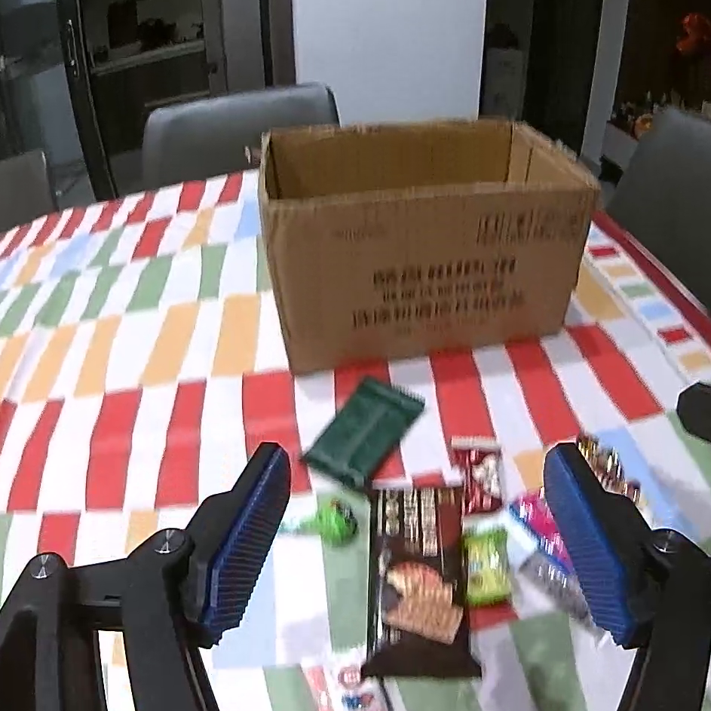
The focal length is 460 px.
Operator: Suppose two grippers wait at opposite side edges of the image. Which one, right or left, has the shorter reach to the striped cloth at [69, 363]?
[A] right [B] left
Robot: B
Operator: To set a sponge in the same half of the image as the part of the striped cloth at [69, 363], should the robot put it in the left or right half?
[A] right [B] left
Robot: B
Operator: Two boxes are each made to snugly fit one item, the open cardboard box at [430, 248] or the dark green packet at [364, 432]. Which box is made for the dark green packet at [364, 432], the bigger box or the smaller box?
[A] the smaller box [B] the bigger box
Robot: A
